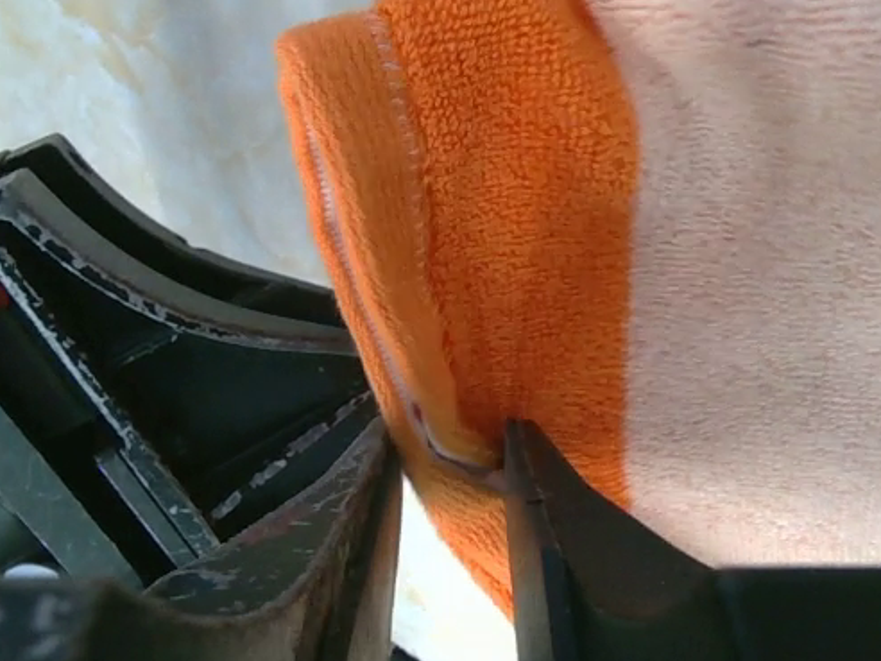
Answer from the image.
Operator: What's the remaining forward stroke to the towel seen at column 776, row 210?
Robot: roughly 2.0 cm
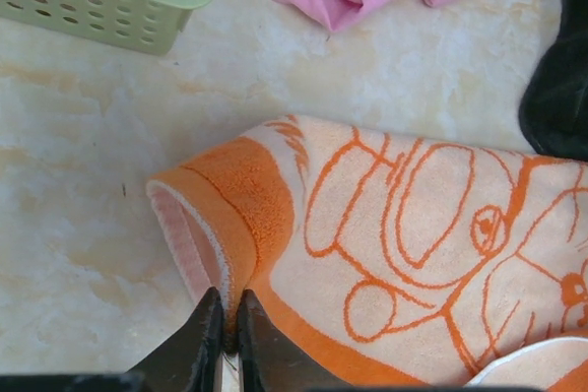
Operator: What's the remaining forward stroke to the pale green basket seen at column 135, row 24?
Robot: roughly 16.8 cm
